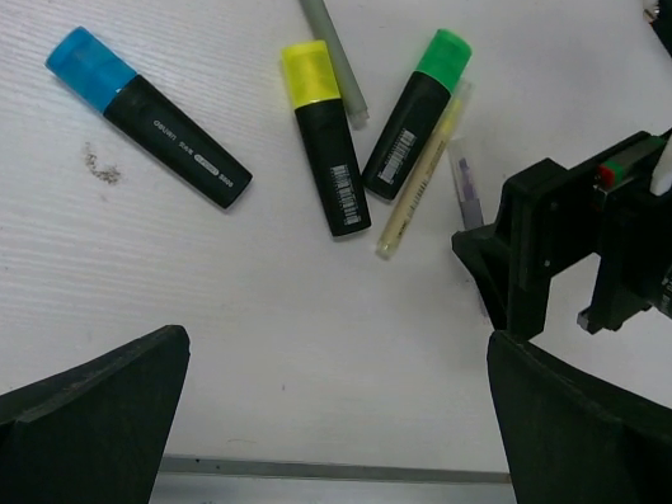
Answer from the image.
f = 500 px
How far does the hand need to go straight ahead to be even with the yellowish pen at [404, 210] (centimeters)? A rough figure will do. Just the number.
13
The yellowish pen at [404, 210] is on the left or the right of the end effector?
right
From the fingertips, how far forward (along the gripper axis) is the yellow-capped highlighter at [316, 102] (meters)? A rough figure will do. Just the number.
0.16
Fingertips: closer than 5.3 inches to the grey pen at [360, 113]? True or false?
false
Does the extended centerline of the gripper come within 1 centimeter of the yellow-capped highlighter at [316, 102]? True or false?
false
